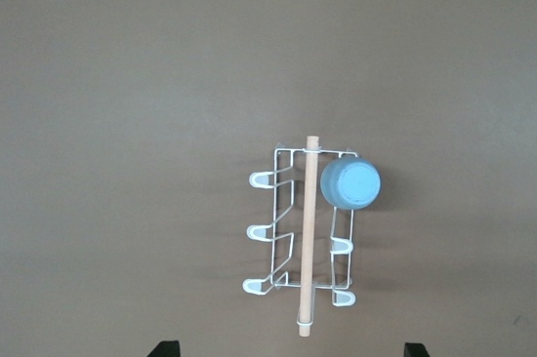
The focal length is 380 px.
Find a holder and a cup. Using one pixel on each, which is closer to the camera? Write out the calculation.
Holder: pixel (284, 240), depth ~ 64.3 cm
Cup: pixel (351, 184), depth ~ 46.2 cm
Depths: 46.2 < 64.3
Answer: cup
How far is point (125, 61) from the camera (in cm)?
60.2
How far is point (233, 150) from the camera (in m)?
0.621
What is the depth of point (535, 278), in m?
0.638
